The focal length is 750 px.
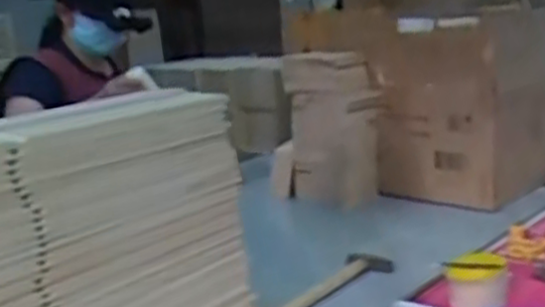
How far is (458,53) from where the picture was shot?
4.529 ft

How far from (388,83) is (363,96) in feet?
0.198

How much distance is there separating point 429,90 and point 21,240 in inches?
38.68

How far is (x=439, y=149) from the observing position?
140.9 centimetres

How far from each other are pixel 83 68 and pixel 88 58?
0.094ft

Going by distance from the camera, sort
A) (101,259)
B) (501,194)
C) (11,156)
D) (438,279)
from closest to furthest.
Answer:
1. (11,156)
2. (101,259)
3. (438,279)
4. (501,194)

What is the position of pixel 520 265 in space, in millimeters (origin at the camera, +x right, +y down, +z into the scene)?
(365, 165, 1095)

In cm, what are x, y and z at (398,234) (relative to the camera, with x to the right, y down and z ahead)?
(22.8, 14.7, 134.9)

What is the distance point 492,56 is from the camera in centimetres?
135.2

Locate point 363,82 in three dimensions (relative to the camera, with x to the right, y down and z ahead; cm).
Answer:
(18.2, -14.0, 149.3)

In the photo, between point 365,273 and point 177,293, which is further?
point 365,273

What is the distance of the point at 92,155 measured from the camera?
70.7cm

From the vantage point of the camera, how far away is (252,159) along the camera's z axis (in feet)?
6.516

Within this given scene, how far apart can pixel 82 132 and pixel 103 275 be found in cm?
14.6

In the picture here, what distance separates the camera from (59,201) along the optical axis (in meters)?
0.687

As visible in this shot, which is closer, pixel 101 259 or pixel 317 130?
pixel 101 259

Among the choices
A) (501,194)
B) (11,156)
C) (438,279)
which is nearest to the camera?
(11,156)

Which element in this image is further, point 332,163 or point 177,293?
point 332,163

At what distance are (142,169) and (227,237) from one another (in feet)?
0.545

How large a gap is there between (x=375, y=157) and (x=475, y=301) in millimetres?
546

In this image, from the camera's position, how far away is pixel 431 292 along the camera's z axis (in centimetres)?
107.6

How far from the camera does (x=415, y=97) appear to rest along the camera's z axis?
4.865 feet

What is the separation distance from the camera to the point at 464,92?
136.8 centimetres
